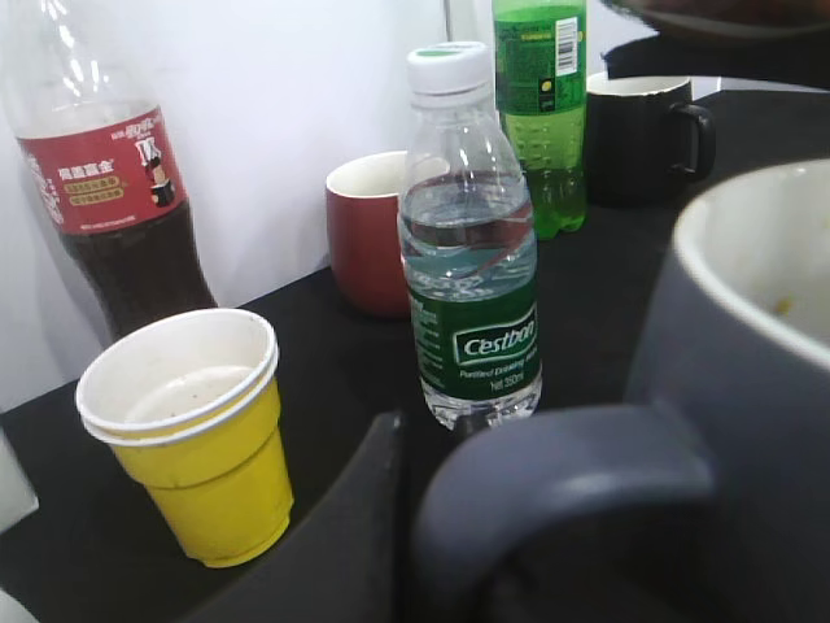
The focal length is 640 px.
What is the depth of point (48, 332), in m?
0.36
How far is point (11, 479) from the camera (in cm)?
27.8
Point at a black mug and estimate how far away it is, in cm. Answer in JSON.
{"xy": [642, 129], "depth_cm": 46.3}
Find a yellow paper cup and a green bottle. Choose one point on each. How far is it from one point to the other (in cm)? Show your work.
Yellow paper cup: at (187, 435), depth ~ 20.8 cm
Green bottle: at (542, 104), depth ~ 41.5 cm
Gap across the image ~ 23.0 cm
Depth gap = 41.5 - 20.8 = 20.7 cm
Straight-line distance = sqrt(gap across the image**2 + depth gap**2) = sqrt(23.0**2 + 20.7**2) = 30.9 cm
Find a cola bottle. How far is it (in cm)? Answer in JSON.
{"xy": [109, 182], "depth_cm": 27.4}
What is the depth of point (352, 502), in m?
0.08
